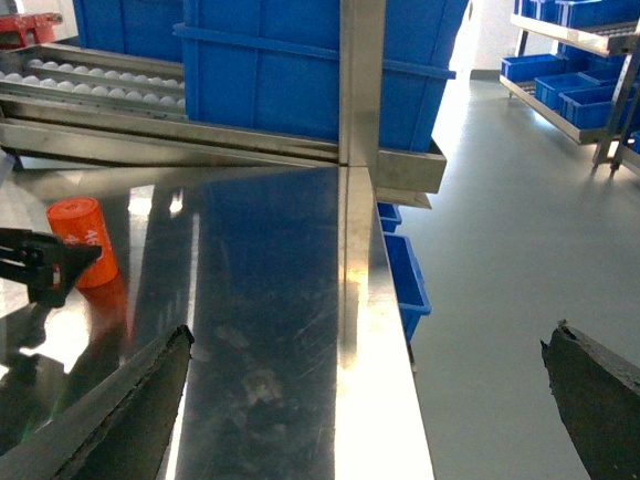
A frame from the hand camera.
The estimated depth of the capacitor at (84, 242) from the camera is 43.3 centimeters.
In camera coordinates, the surface at (295, 50) has a depth of 73.5 centimeters.
The camera depth at the surface at (248, 457) is 30.0 centimeters.
How much farther the surface at (112, 72) is than the surface at (392, 105) from the camera: 31.5 centimeters.
Measured from the camera, the surface at (122, 18) is 114.9 centimeters away.
The camera sees the surface at (270, 52) at a depth of 74.9 centimeters.
